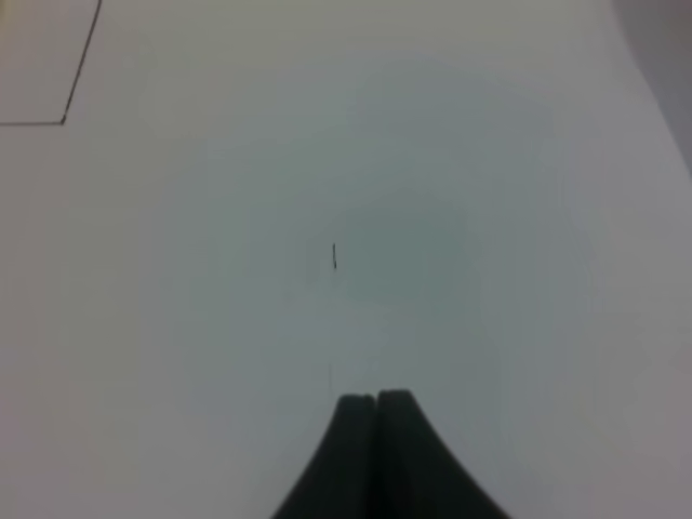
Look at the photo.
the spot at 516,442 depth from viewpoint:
361 millimetres
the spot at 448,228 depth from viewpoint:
454 millimetres
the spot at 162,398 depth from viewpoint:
372 millimetres
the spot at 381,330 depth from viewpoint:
403 millimetres
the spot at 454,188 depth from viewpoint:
477 millimetres
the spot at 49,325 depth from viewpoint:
397 millimetres
